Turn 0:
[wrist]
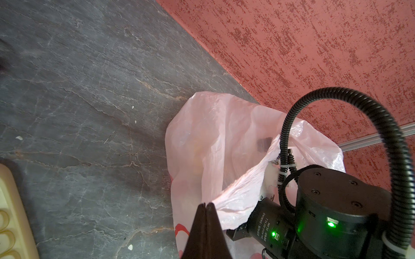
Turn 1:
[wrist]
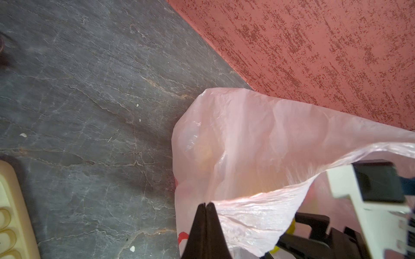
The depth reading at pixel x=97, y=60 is 10.3 inches.
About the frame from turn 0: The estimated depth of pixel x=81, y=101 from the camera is 9.1 inches.
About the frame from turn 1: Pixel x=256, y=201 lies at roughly 4.4 inches from the camera.
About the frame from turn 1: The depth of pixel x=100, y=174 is 8.1 inches.
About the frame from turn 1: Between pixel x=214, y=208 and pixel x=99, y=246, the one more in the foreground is pixel x=214, y=208.
